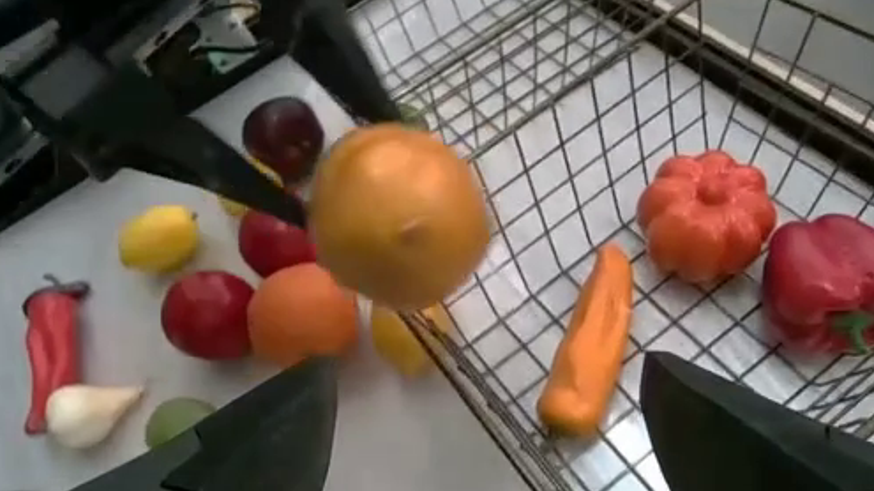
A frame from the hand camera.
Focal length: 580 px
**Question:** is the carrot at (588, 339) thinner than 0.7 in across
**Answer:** No

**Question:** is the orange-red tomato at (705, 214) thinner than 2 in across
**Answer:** No

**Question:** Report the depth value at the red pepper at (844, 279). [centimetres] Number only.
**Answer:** 29.8

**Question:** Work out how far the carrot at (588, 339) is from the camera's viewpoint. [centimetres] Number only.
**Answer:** 33.9

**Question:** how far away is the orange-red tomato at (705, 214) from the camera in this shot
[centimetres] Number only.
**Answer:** 34.0

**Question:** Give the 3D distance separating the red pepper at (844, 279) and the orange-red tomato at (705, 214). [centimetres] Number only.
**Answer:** 7.9

